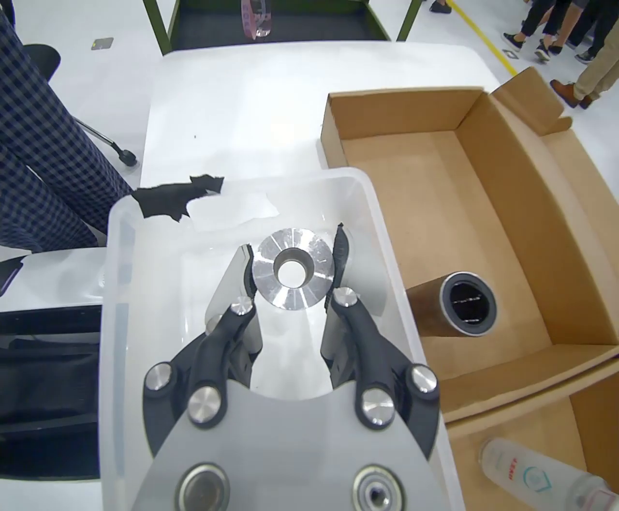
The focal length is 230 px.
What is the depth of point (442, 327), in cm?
18.0
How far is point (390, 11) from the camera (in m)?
1.539
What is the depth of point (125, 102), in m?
1.117
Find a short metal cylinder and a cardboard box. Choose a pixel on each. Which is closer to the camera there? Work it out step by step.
Short metal cylinder: pixel (439, 313), depth ~ 17.7 cm
Cardboard box: pixel (486, 185), depth ~ 28.5 cm
Comparison: 17.7 < 28.5
Closer: short metal cylinder
